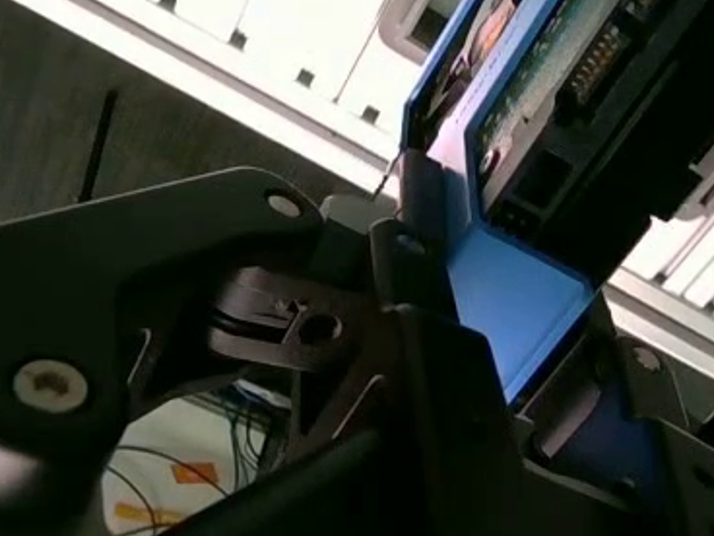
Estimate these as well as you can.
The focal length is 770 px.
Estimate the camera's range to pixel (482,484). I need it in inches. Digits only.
3.0
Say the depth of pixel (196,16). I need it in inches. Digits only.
16.3
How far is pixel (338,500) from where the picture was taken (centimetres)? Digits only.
7.4
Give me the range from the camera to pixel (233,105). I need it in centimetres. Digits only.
43.3
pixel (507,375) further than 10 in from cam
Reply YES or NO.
NO.
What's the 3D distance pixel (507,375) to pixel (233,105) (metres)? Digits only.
0.330
